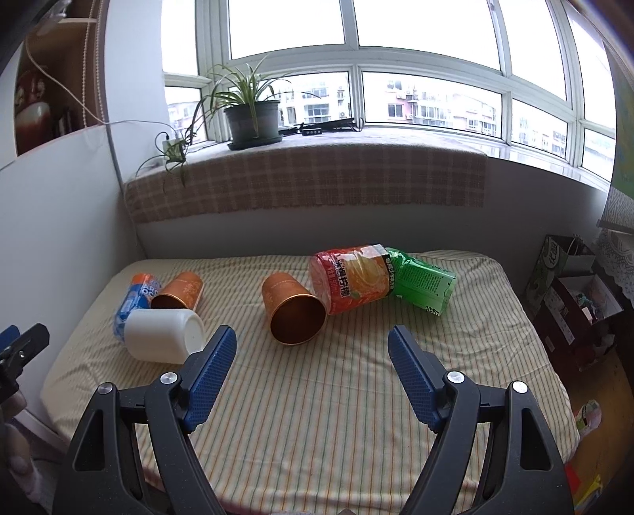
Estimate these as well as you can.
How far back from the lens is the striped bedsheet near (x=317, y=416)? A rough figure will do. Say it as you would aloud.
two hundred eleven millimetres
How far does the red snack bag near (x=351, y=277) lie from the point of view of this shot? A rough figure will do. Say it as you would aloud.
two hundred eighty-five millimetres
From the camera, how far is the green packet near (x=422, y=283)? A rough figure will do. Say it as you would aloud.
two hundred eighty-five millimetres
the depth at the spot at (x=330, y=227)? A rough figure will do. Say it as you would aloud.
five hundred twenty-five millimetres
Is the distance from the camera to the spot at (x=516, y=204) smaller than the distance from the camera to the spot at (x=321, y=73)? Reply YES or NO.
YES
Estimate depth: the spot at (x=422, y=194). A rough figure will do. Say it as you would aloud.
four hundred sixty-two millimetres
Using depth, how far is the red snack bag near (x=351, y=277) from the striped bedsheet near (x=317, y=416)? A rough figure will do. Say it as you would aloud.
one hundred sixty-one millimetres
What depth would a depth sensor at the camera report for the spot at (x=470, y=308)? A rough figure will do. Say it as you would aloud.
two hundred ninety-nine millimetres
